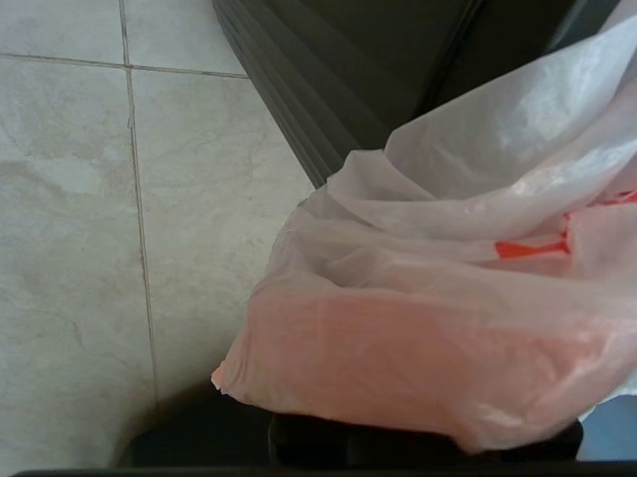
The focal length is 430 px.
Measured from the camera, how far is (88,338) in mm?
459

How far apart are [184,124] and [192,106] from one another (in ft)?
0.05

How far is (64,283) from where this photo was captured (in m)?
0.41

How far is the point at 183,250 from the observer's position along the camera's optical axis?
42.9cm

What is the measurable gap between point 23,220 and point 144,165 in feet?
0.34

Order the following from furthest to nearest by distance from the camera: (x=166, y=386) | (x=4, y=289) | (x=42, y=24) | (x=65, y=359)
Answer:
(x=166, y=386) > (x=65, y=359) > (x=4, y=289) > (x=42, y=24)

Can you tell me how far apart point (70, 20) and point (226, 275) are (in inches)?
10.30

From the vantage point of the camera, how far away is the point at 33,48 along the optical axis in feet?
0.96

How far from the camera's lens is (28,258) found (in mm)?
385

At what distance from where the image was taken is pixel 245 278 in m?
0.48

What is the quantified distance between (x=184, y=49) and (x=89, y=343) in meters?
0.32

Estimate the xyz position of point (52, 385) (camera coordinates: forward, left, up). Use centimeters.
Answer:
(48.1, 28.7, -16.0)

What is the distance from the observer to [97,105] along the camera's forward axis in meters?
0.33

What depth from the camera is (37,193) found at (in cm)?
35.3

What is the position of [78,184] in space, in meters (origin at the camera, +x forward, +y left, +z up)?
(0.359, 0.192, 0.043)

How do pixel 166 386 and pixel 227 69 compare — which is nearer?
pixel 227 69

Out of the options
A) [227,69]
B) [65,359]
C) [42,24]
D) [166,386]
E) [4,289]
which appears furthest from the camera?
[166,386]

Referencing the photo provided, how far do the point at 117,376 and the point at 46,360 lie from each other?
2.99 inches

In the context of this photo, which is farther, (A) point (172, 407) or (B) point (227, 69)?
(A) point (172, 407)

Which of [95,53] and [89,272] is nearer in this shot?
[95,53]

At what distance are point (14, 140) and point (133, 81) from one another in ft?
0.31

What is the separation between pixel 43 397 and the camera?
1.598ft

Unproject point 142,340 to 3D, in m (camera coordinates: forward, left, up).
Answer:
(0.484, 0.192, -0.112)
